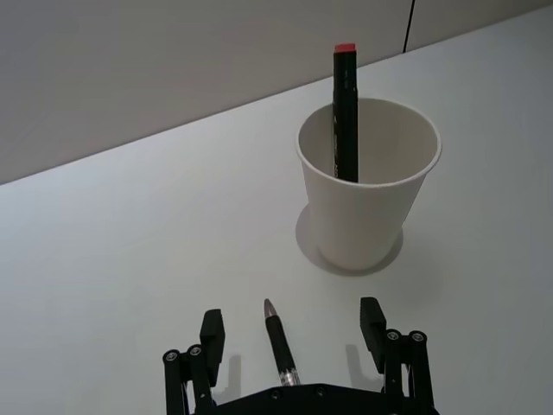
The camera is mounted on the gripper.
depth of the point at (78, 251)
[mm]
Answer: Around 303 mm
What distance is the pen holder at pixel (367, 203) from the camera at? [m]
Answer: Around 0.199 m
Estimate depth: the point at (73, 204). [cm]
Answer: Around 34.2 cm
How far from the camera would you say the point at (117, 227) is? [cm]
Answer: Around 31.8 cm
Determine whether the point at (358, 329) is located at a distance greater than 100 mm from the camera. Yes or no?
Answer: Yes
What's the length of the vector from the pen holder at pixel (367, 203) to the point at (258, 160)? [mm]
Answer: Around 190 mm
